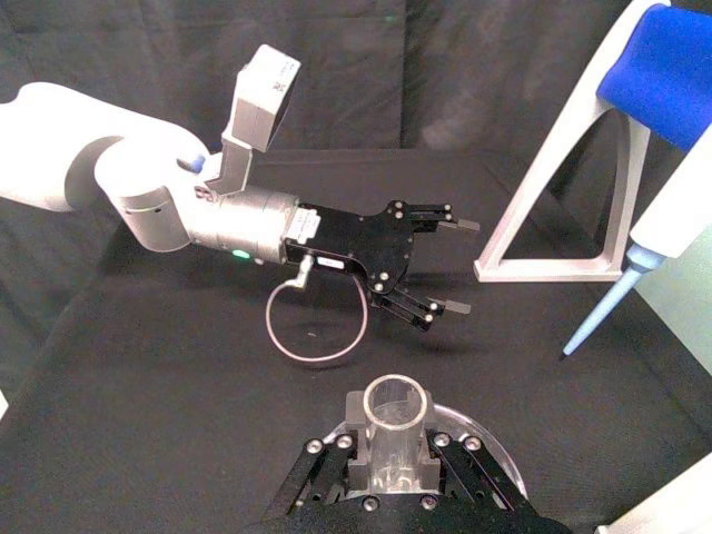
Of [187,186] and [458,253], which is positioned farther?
[458,253]

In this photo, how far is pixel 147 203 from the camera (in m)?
0.328

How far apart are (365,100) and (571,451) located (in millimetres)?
571

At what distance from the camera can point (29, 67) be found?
659 mm

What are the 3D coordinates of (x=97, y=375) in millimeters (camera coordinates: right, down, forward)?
(-221, 93, 373)

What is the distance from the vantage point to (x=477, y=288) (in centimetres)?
47.6

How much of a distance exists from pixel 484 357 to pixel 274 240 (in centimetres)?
22.0

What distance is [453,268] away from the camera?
502mm

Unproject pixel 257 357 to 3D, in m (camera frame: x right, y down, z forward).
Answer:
(-0.088, 0.081, 0.394)

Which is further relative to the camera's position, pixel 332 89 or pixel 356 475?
pixel 332 89

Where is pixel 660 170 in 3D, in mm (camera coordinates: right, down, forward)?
(486, -155, 691)

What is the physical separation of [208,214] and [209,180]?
0.038 m

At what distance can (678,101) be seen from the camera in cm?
28.3

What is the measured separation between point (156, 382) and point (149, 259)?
7.06 inches

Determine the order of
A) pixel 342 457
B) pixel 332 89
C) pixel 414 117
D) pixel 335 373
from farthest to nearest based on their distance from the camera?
1. pixel 414 117
2. pixel 332 89
3. pixel 335 373
4. pixel 342 457

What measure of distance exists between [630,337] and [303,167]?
49.9 cm

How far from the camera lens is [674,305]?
0.775 metres

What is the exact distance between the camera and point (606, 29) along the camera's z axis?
0.644 metres

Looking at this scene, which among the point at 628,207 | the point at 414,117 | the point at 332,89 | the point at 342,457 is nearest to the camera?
the point at 342,457

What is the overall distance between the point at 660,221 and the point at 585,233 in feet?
1.118

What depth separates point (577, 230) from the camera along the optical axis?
0.567m

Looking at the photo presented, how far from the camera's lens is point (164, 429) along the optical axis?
1.104 ft

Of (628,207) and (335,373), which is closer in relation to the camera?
(335,373)
